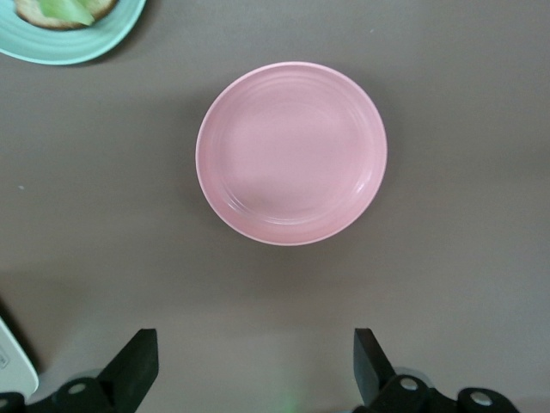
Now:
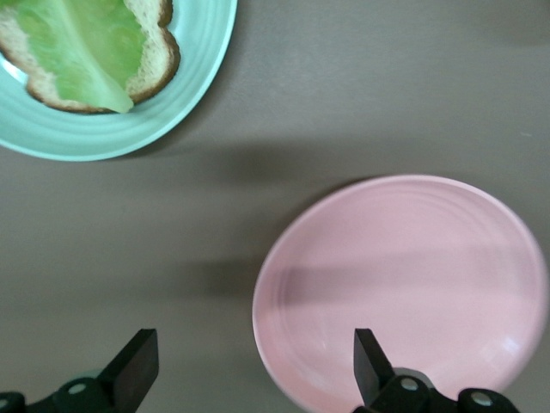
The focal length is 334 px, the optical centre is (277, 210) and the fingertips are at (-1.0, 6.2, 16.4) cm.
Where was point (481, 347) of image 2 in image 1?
[355, 182]
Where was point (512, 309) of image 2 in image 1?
[371, 155]
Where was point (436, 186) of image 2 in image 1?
[311, 70]
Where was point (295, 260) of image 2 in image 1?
[221, 132]
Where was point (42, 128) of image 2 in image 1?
[30, 42]
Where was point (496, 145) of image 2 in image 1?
[352, 39]
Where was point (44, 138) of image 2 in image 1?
[32, 49]
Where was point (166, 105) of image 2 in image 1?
[117, 21]
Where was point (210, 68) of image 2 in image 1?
out of view
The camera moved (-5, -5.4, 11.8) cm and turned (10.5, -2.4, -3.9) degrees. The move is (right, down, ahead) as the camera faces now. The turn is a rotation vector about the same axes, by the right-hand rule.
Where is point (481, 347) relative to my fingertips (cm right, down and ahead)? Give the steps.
In image 1: (355, 182)
Lens distortion: small
Without the rotation = (355, 182) rotated by (-10.5, 2.4, 3.9) degrees = (370, 249)
Disparity in x = 370 − 481 = -111 px
Pixels from centre = 370 − 277 = 93 px
Depth = (focal length × move right − pixels from centre × move ahead) / disparity = (334 × (-5) − 93 × 11.8) / (-111) = (-1670 − 1097.4) / (-111) = -2767.4 / (-111) = 24.9 cm
Right of the camera ≈ 15.4 cm
Down from the camera ≈ 10.4 cm
From the fingertips = (right, down, depth) − fingertips = (15.4, 10.4, 24.9) − (-1.0, 6.2, 16.4) = (16.4, 4.2, 8.5) cm
Between the fingers? no
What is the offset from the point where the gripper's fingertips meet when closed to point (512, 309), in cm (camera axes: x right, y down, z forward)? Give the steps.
In image 1: (371, 155)
Lens distortion: small
Without the rotation = (371, 155) rotated by (-10.5, 2.4, 3.9) degrees = (387, 223)
Disparity in x = 387 − 512 = -125 px
Pixels from centre = 387 − 277 = 110 px
Depth = (focal length × move right − pixels from centre × move ahead) / disparity = (334 × (-5) − 110 × 11.8) / (-125) = (-1670 − 1298) / (-125) = -2968 / (-125) = 23.7 cm
Right of the camera ≈ 16.8 cm
Down from the camera ≈ 7.1 cm
From the fingertips = (right, down, depth) − fingertips = (16.8, 7.1, 23.7) − (-1.0, 6.2, 16.4) = (17.8, 0.9, 7.3) cm
Between the fingers? no
